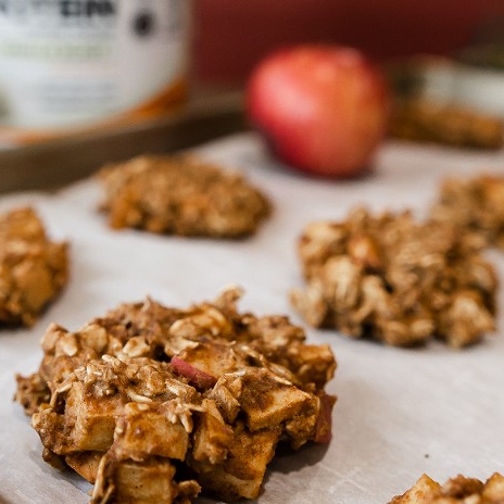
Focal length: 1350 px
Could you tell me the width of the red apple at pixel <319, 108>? 6.3 centimetres
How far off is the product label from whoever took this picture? 56.5 centimetres
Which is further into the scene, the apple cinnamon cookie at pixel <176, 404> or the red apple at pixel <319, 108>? the red apple
